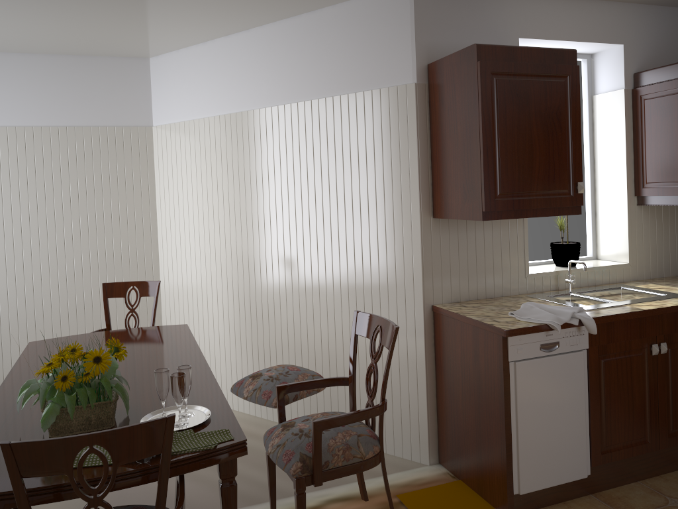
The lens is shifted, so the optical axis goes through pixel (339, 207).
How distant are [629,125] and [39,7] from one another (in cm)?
336

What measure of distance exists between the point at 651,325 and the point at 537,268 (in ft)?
2.43

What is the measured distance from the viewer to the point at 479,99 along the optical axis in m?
2.56

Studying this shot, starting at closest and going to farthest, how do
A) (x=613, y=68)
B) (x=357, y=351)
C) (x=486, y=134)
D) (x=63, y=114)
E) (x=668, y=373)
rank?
(x=486, y=134)
(x=668, y=373)
(x=357, y=351)
(x=613, y=68)
(x=63, y=114)

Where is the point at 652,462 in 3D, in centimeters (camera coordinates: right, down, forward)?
(148, 121, 277)

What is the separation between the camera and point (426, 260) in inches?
117

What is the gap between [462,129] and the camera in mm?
2694

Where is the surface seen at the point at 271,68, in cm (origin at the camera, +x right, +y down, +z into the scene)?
(-41, -84, 355)

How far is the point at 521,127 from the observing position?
2.62 m

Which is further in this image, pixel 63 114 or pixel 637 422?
pixel 63 114

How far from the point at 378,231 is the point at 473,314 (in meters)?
0.68

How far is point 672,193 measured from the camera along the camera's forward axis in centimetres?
322

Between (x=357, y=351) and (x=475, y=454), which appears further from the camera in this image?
(x=357, y=351)

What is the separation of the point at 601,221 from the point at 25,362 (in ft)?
10.5

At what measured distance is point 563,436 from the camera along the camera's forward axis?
8.37ft

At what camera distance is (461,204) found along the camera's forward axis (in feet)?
8.96

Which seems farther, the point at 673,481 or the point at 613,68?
the point at 613,68

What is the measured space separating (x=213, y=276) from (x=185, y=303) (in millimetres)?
383

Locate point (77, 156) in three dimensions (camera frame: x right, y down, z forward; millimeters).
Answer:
(-1841, -357, 4116)

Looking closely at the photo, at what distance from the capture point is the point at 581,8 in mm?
3306

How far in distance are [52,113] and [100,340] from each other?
202cm

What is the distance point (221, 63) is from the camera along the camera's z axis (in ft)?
12.5

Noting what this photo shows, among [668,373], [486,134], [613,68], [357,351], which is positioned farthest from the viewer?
[613,68]
